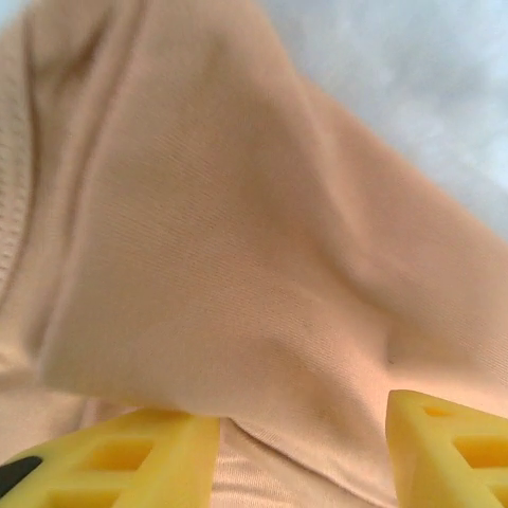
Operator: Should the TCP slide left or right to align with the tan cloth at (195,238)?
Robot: Left, I think.
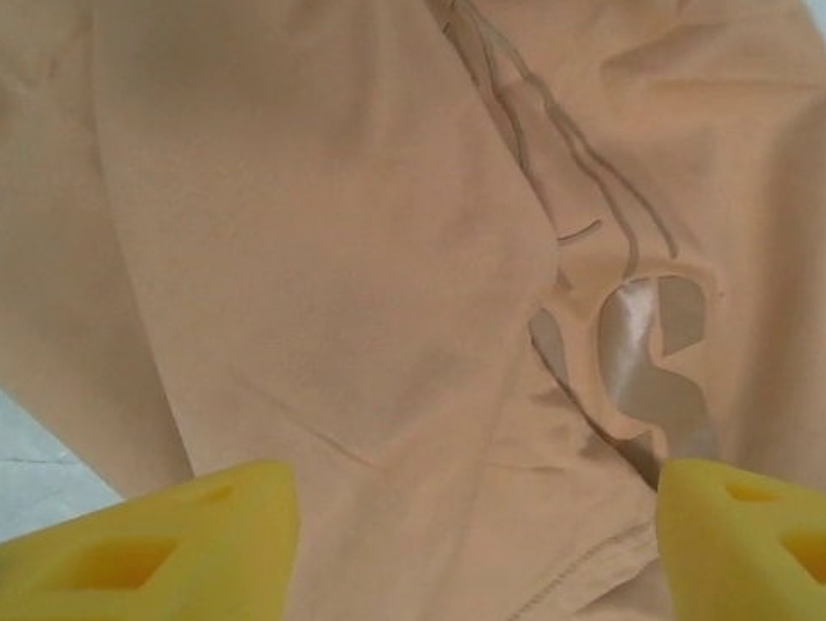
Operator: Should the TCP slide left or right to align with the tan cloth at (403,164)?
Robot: Left, I think.
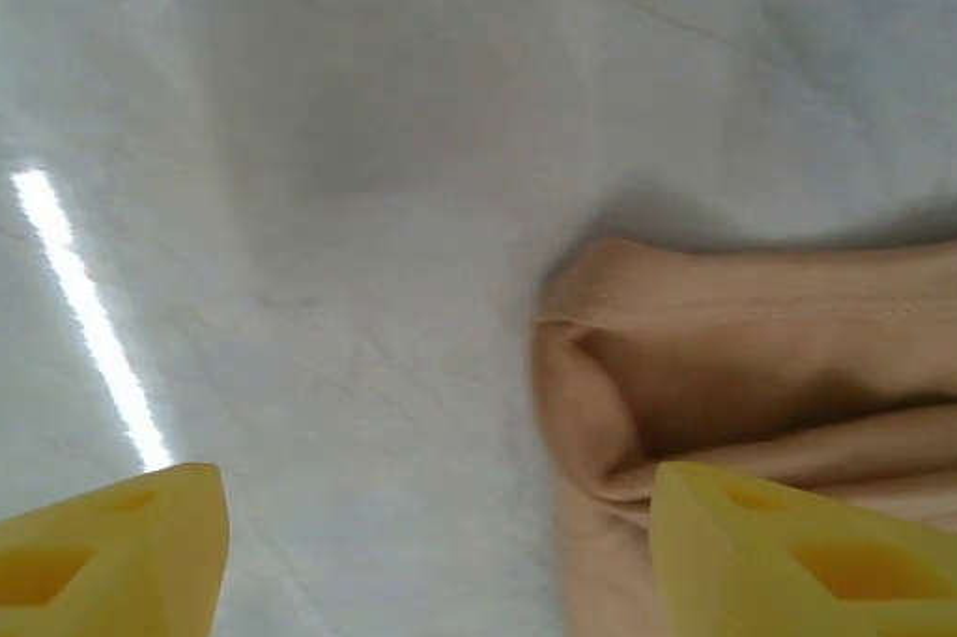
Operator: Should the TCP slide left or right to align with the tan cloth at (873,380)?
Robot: Right, I think.
